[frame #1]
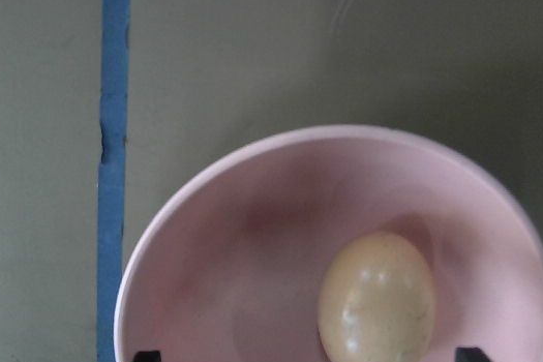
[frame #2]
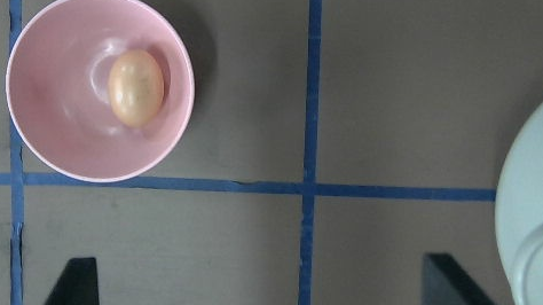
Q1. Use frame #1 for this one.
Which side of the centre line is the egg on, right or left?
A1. Right

